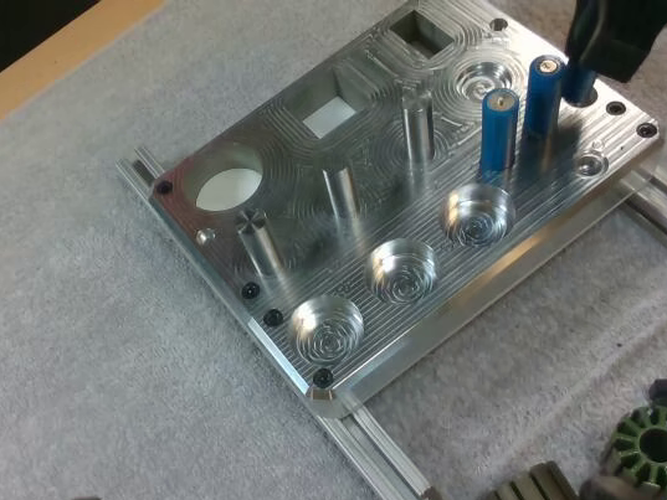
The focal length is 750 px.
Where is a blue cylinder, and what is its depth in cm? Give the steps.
Position in the image: (501, 102)
Edge pixels: (482, 129), (516, 130)
Span in the image = sqrt((516 - 482)^2 + (130 - 129)^2) = 34 px
Actual span ≈ 1.7 cm
Depth = focal length * actual span / span in the image = 750 * 1.7 / 34 = 37.5 cm
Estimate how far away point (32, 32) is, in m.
0.709
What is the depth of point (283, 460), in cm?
42.8
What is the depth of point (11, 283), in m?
0.522
